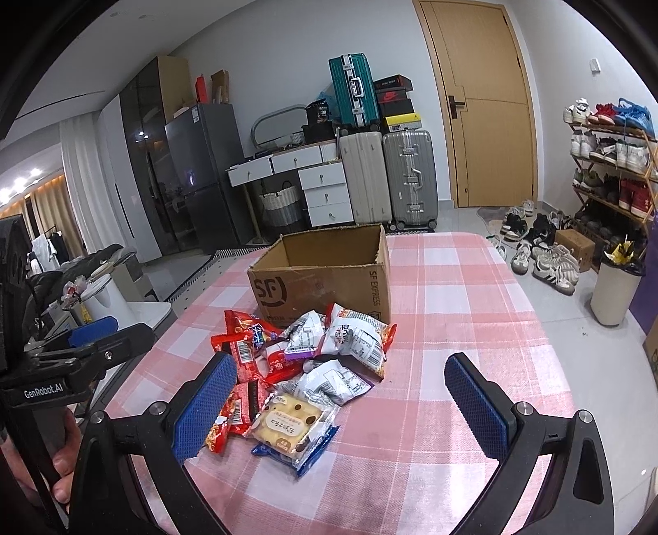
quick q: point column 400, row 203 under 80 centimetres from the cam? Write 1 for yes and 0 for no. Answer: 0
So how far away from us is point column 274, row 386 in this picture? Report lengths in cm. Tell me briefly. Answer: Depth: 28 centimetres.
Need to know if point column 309, row 421 is further from the camera than point column 262, row 94. Write 1 for yes and 0 for no. Answer: 0
Is point column 450, row 177 more distant from the camera than 130 centimetres? Write 1 for yes and 0 for no. Answer: 1
Range to point column 528, row 154? Report lengths in cm. Tell me briefly. Answer: I'd estimate 172 centimetres.
